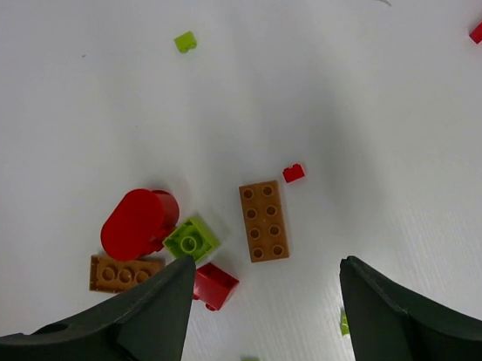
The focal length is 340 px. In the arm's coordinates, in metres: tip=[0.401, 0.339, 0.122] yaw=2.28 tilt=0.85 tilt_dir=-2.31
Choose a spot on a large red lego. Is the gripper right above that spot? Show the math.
Large red lego: at (145, 215)
Spot straight below the gripper: (291, 237)
Gap right in the image ≈ -0.111 m
Gap up in the image ≈ 0.019 m
Image right, in the arm's axes = (cos(yaw), sin(yaw)) = (cos(2.28), sin(2.28)) = (-0.651, 0.759)
Image up, in the arm's axes = (-sin(yaw), cos(yaw)) = (-0.759, -0.651)
Move = gap right * image right + gap up * image up = -0.111 * (-0.651, 0.759) + 0.019 * (-0.759, -0.651) = (0.058, -0.097) m
New position = tip + move = (0.401, 0.339) + (0.058, -0.097) = (0.459, 0.242) m
Length of the move = sqrt(0.058^2 + (-0.097)^2) = 0.113 m
Lined up (within 0.02 m)? 0.113 >= 0.02, so no
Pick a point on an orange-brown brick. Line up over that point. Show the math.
Orange-brown brick: at (261, 205)
Spot straight below the gripper: (291, 237)
Gap right in the image ≈ -0.023 m
Gap up in the image ≈ 0.026 m
Image right, in the arm's axes = (cos(yaw), sin(yaw)) = (cos(2.28), sin(2.28)) = (-0.651, 0.759)
Image up, in the arm's axes = (-sin(yaw), cos(yaw)) = (-0.759, -0.651)
Move = gap right * image right + gap up * image up = -0.023 * (-0.651, 0.759) + 0.026 * (-0.759, -0.651) = (-0.005, -0.034) m
New position = tip + move = (0.401, 0.339) + (-0.005, -0.034) = (0.396, 0.305) m
Length of the move = sqrt((-0.005)^2 + (-0.034)^2) = 0.034 m
Lined up already (within 0.02 m)? 0.034 >= 0.02, so no
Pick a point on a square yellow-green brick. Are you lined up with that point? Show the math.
Square yellow-green brick: at (186, 43)
Spot straight below the gripper: (291, 237)
Gap right in the image ≈ -0.087 m
Gap up in the image ≈ 0.163 m
Image right, in the arm's axes = (cos(yaw), sin(yaw)) = (cos(2.28), sin(2.28)) = (-0.651, 0.759)
Image up, in the arm's axes = (-sin(yaw), cos(yaw)) = (-0.759, -0.651)
Move = gap right * image right + gap up * image up = -0.087 * (-0.651, 0.759) + 0.163 * (-0.759, -0.651) = (-0.067, -0.172) m
New position = tip + move = (0.401, 0.339) + (-0.067, -0.172) = (0.334, 0.167) m
Length of the move = sqrt((-0.067)^2 + (-0.172)^2) = 0.185 m
Lined up (within 0.02 m)? 0.185 >= 0.02, so no
